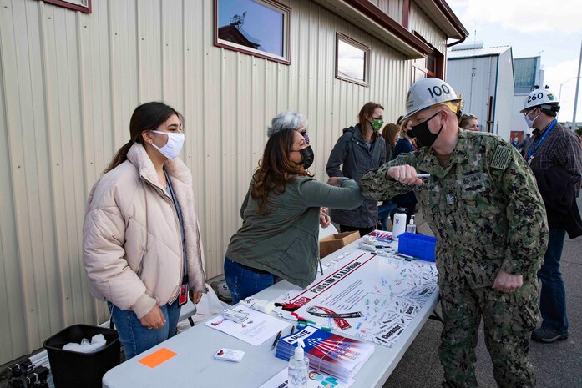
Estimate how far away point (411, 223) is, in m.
3.34
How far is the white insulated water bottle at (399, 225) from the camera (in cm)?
330.3
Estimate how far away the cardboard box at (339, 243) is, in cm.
325.6
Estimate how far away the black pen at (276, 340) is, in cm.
159.2
